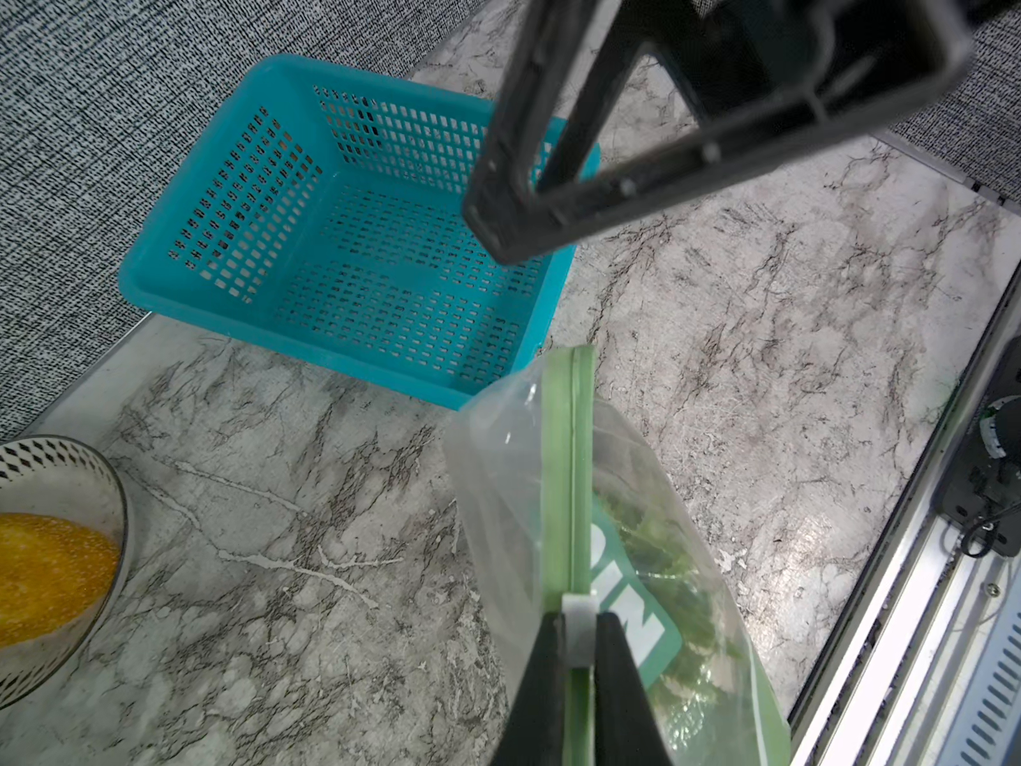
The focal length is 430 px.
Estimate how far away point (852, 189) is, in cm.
47.7
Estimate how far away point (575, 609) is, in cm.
8.7
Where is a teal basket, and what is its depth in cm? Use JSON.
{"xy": [305, 246], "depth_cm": 45.6}
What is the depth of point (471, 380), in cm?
41.2
